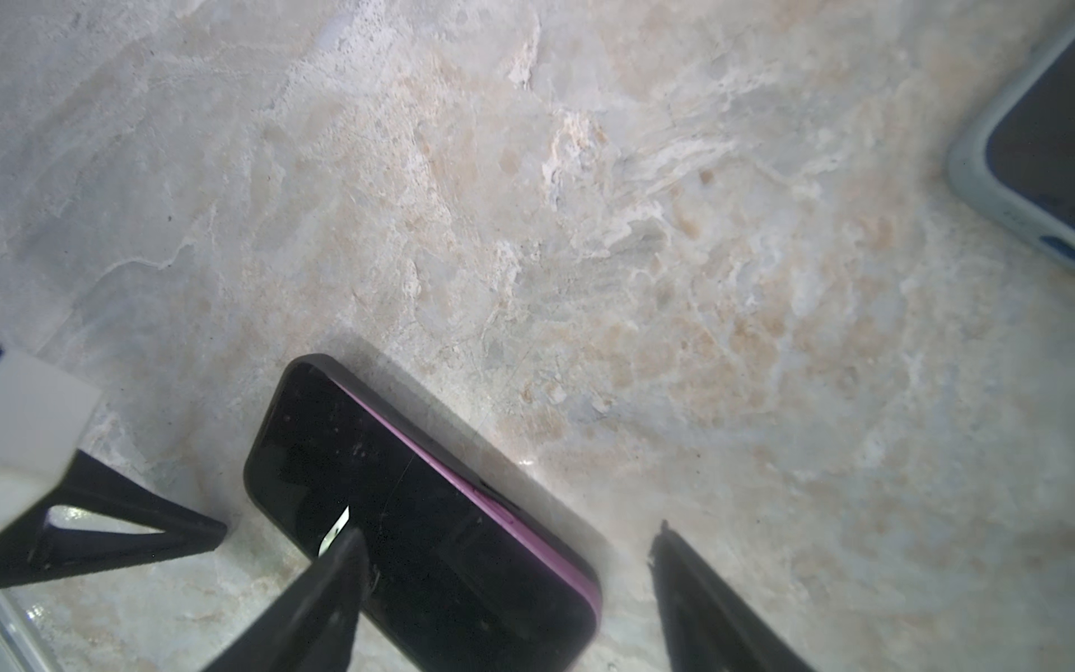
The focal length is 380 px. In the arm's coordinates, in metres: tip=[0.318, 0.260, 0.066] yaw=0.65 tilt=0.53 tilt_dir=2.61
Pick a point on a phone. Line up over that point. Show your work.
Phone: pixel (483, 593)
Spot straight below the gripper: (535, 477)
Gap right in the picture ≈ -0.016 m
Gap up in the picture ≈ -0.036 m
Picture right, in the arm's axes = (cos(yaw), sin(yaw)) = (cos(0.65), sin(0.65)) = (0.796, 0.605)
Picture up, in the arm's axes = (-sin(yaw), cos(yaw)) = (-0.605, 0.796)
Move = gap right × picture right + gap up × picture up = -0.016 × (0.796, 0.605) + (-0.036) × (-0.605, 0.796) = (0.009, -0.038) m
New position = tip + move = (0.318, 0.260) + (0.009, -0.038) = (0.327, 0.222) m
Distance to move = √(0.009² + (-0.038)²) = 0.039 m
Lined up before moving (within 0.02 m)? 0.039 ≥ 0.02, so no
